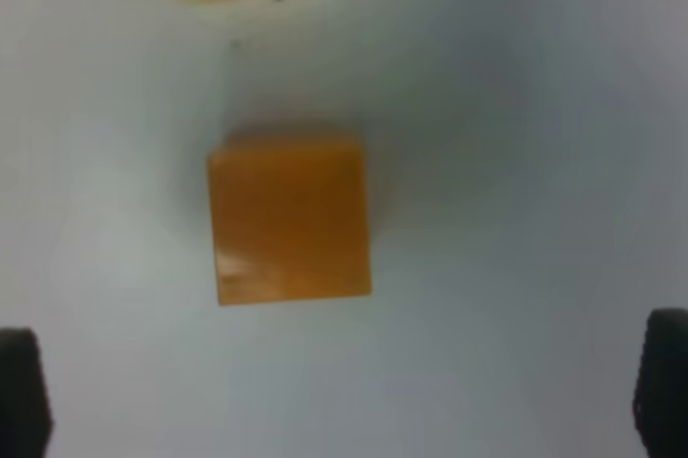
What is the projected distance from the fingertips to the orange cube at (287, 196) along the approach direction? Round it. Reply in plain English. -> The approach-axis offset between the TCP and the orange cube at (287, 196) is 7 centimetres.
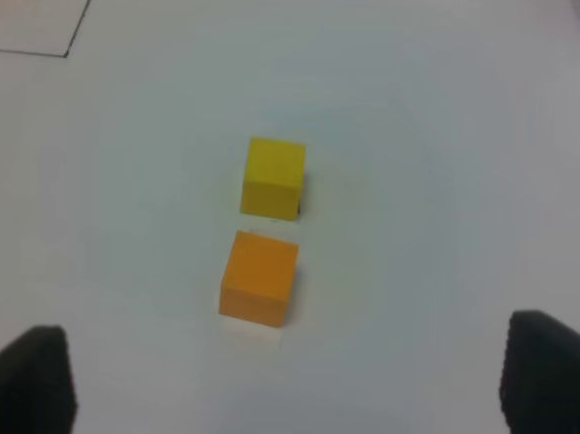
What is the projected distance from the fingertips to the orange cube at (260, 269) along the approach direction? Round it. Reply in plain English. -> The approach-axis offset between the TCP and the orange cube at (260, 269) is 22 centimetres.
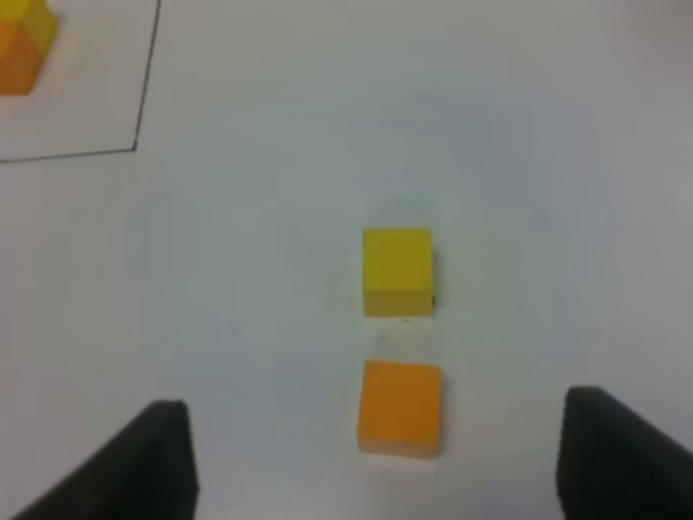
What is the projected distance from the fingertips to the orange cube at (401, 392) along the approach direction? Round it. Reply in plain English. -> The approach-axis offset between the TCP and the orange cube at (401, 392) is 19 centimetres.
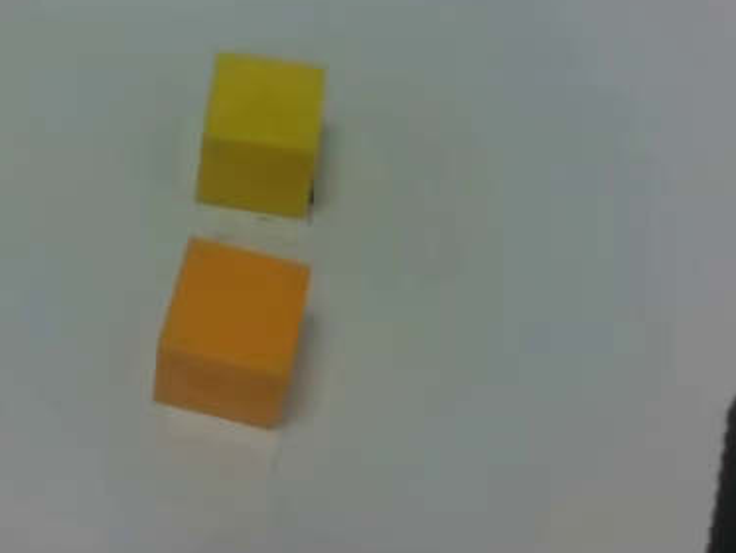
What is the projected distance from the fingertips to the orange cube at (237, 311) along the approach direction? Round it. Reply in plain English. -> The approach-axis offset between the TCP and the orange cube at (237, 311) is 22 centimetres.
